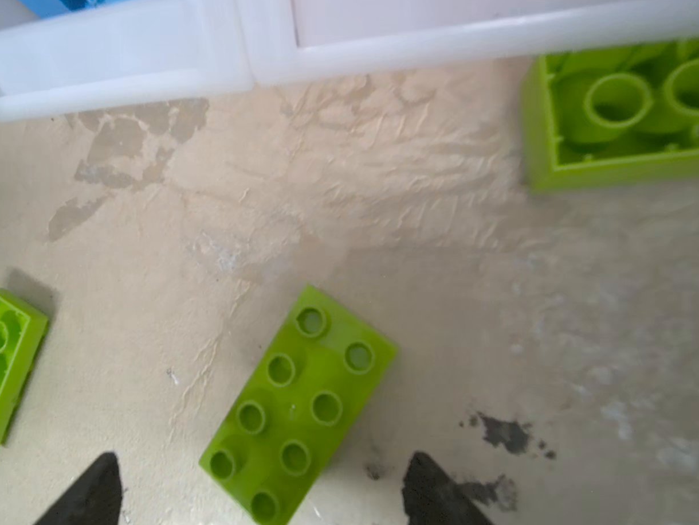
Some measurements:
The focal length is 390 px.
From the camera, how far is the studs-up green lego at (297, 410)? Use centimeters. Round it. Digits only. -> 11
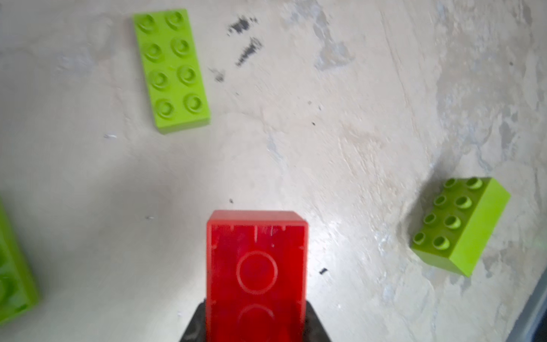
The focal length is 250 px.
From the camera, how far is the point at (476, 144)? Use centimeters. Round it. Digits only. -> 23
